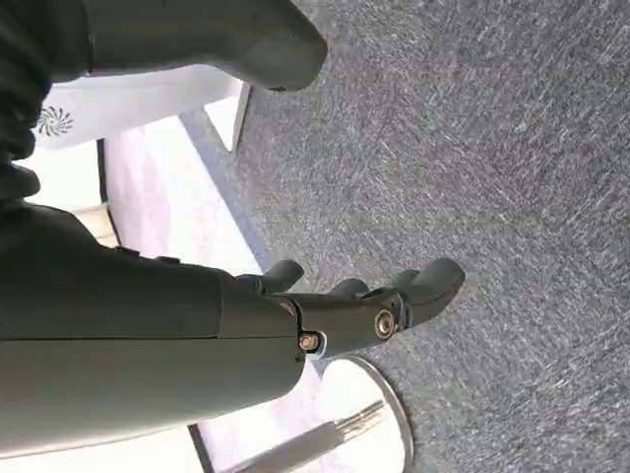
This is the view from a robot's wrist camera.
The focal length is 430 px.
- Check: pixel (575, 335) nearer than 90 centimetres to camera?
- Yes
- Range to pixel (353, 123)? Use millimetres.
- 957 millimetres
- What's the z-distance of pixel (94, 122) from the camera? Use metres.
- 1.233 metres
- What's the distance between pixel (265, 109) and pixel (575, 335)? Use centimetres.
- 101.5 centimetres
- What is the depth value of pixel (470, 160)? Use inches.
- 28.0 inches
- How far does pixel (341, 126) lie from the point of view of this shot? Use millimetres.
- 1000 millimetres
